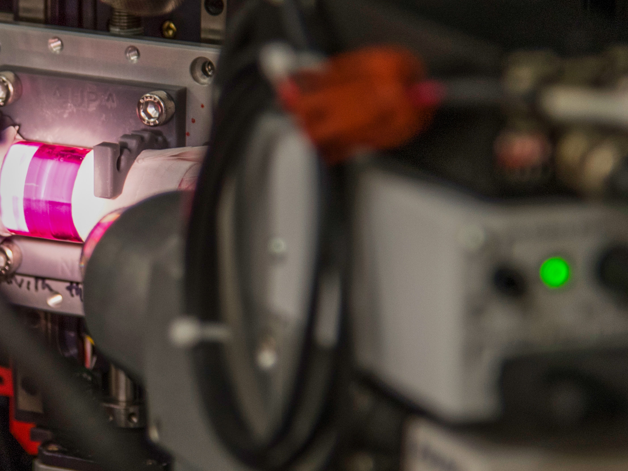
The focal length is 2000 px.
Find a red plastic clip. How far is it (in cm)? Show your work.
Location: (361, 100)
Opposite edges: (286, 109), (439, 93)
Span in pixels = √((439 - 286)² + (109 - 93)²) = 154 px
Physical span ≈ 4.8 cm
Distance from the camera = focal length · physical span / span in pixels = 2000 · 4.8 / 154 = 62.3 cm
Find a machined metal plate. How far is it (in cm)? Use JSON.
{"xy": [96, 69], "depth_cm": 92.3}
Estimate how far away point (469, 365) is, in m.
0.613
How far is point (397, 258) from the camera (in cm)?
63.1
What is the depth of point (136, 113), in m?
0.916
